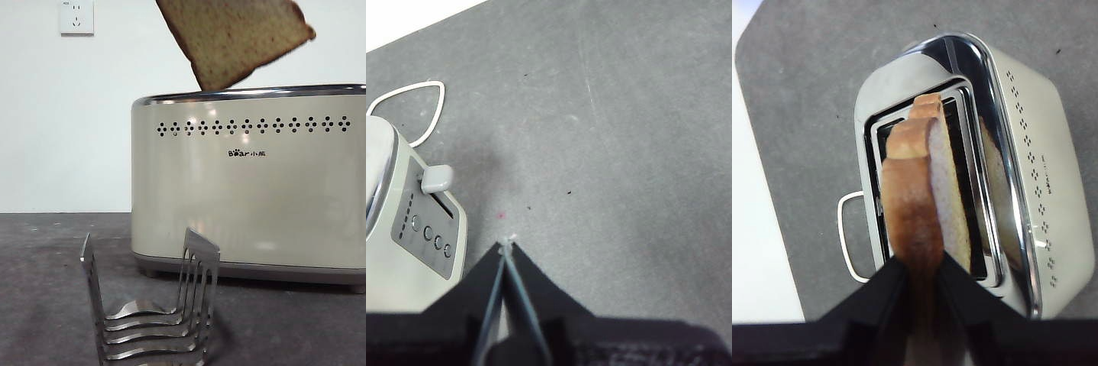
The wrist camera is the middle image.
1. What's the grasp width for the grey lever button located at (x=436, y=178), in cm? Answer in JSON.
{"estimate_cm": 2.9}
